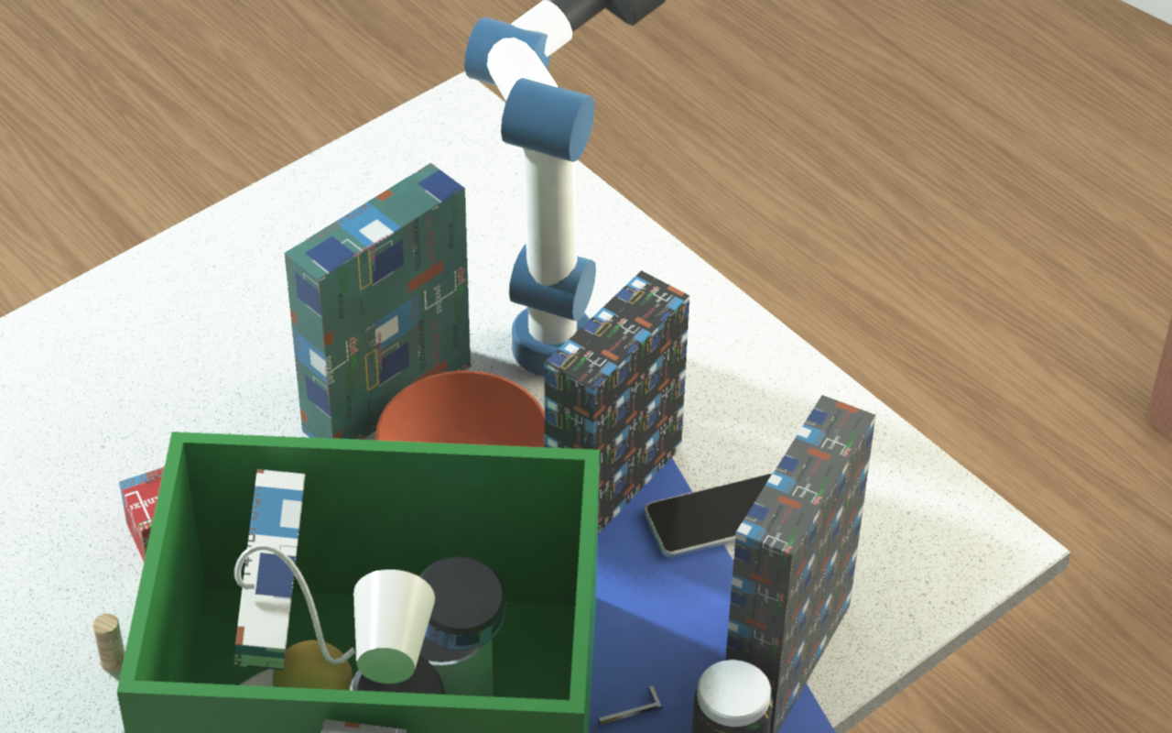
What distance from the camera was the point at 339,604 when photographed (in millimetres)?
2564

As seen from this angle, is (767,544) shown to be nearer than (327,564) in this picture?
Yes

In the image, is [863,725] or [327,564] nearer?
[327,564]

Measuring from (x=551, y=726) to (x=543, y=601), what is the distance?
34.7 cm

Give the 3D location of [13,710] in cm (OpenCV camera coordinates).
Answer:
(-54.6, 32.8, 247.6)

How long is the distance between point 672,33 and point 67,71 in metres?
1.045

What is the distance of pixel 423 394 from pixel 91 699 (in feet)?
1.558

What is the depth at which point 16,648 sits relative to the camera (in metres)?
2.527

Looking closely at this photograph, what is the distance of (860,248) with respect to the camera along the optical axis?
13.671 ft

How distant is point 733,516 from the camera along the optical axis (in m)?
2.641

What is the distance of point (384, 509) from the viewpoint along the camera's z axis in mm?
2475

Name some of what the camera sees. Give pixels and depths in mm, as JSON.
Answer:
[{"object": "hex key", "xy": [635, 710], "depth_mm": 2476}, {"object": "jar", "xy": [732, 700], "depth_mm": 2312}]

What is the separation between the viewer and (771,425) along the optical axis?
2.739m

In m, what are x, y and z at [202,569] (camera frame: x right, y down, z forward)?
(-0.377, 0.199, 2.554)

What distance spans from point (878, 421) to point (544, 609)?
0.434m

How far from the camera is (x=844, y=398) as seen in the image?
2.767 m

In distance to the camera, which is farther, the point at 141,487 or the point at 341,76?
the point at 341,76

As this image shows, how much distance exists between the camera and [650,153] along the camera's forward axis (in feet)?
14.167
